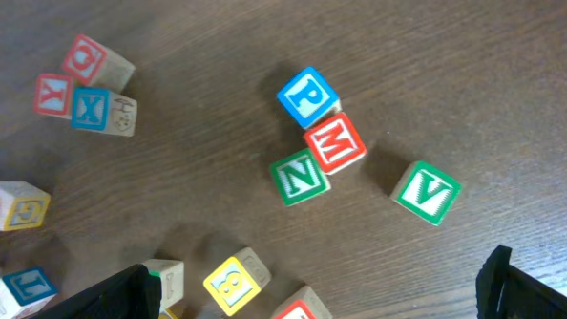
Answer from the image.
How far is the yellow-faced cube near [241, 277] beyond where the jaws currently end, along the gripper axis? 8.6 centimetres.
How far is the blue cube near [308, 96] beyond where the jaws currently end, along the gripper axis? 13.2 centimetres.
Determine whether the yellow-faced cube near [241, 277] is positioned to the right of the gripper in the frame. No.
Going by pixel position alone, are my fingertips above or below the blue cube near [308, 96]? Below.
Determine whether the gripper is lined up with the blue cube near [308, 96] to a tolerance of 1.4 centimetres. No.
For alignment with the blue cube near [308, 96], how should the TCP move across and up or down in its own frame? Right 0.3 centimetres, up 3.1 centimetres.
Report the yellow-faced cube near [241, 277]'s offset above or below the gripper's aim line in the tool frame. Down 7.9 centimetres.
